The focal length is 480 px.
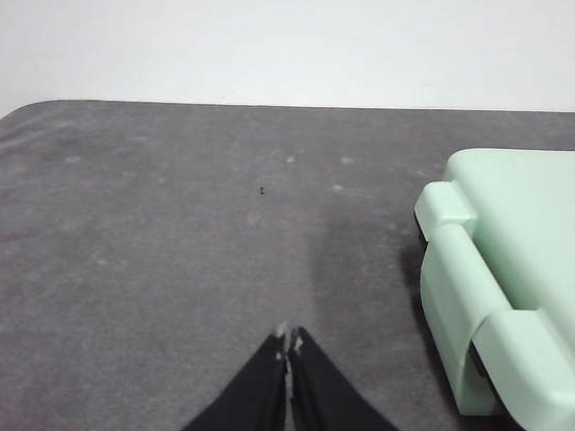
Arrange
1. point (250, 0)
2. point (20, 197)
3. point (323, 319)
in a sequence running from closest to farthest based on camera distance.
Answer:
point (323, 319)
point (20, 197)
point (250, 0)

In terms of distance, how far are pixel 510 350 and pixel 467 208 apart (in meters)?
0.110

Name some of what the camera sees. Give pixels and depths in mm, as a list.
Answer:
- grey matte tabletop (135, 251): 370 mm

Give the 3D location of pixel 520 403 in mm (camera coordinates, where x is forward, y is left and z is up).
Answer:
(175, -86, -70)

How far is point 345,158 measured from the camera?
540mm

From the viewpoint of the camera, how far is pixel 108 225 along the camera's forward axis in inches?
15.80

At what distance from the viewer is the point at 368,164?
52.9cm

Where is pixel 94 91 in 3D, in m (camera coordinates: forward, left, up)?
(0.693, 0.276, 0.177)

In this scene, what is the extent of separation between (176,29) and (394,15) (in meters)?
0.292

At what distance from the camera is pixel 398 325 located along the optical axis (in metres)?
0.305

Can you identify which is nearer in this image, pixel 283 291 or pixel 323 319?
pixel 323 319

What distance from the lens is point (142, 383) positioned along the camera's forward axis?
260mm

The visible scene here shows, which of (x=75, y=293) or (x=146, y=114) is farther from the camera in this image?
(x=146, y=114)

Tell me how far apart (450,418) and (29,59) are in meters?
0.690

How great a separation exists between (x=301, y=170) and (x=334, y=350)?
0.854 feet

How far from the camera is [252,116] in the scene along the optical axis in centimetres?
65.6

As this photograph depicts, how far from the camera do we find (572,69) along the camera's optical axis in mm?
689

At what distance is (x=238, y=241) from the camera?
0.386 m
